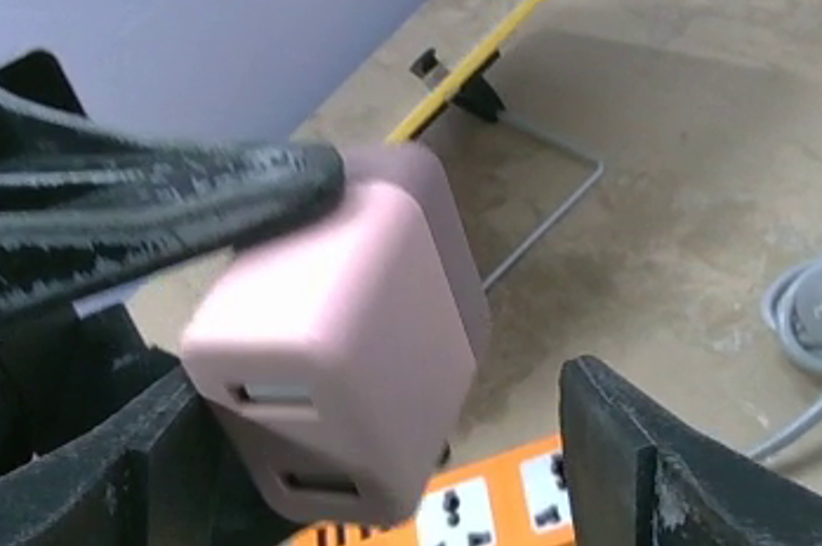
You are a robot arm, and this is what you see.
- If the pink adapter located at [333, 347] were shoved straight away from the orange power strip, which way would it slide in the camera's view, left or right?
a) right b) left
- b) left
- Told to pick the object farther left in the photo, which should the robot choose: the orange power strip or the pink adapter?
a) the orange power strip b) the pink adapter
- b) the pink adapter
